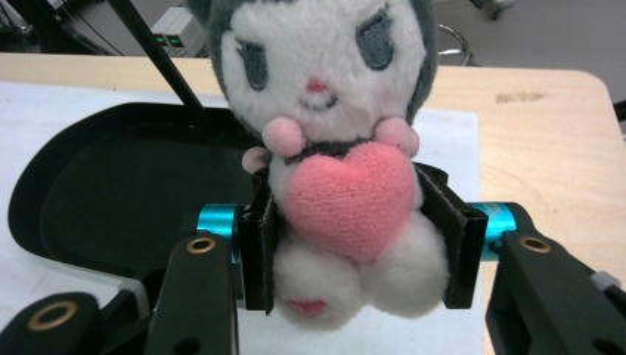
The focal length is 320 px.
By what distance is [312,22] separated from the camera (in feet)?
0.223

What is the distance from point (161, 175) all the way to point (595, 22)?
5.779 feet

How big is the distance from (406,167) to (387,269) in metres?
0.024

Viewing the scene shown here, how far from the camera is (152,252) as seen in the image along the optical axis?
0.836ft

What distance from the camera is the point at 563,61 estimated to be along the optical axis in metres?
1.233

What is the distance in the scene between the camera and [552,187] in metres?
0.257

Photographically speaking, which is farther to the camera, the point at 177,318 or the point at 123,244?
the point at 123,244

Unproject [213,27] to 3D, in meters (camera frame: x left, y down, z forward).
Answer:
(0.024, -0.036, 0.077)

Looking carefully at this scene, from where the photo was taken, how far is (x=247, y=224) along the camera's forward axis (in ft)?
0.241

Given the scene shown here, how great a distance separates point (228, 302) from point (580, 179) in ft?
1.011

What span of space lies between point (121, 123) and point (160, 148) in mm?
57

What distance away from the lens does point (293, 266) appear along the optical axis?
7.7 cm

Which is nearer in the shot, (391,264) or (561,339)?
(561,339)

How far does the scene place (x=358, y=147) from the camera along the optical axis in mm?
76

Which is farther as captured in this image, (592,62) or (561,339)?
(592,62)

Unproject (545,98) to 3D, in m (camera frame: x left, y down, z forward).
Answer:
(-0.225, -0.076, 0.307)

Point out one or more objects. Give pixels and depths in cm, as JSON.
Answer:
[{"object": "plush toy", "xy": [337, 178], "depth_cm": 7.0}]

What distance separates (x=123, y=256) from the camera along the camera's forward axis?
0.843 ft
